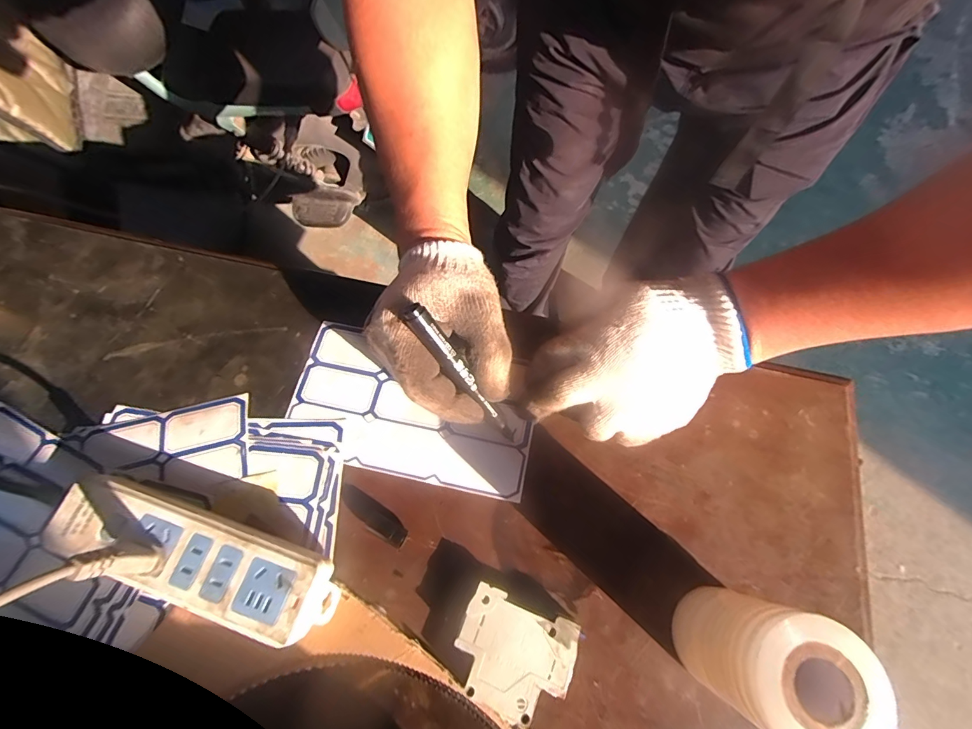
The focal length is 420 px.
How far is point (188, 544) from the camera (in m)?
0.28
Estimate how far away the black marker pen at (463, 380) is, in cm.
29.2
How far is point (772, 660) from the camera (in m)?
0.21
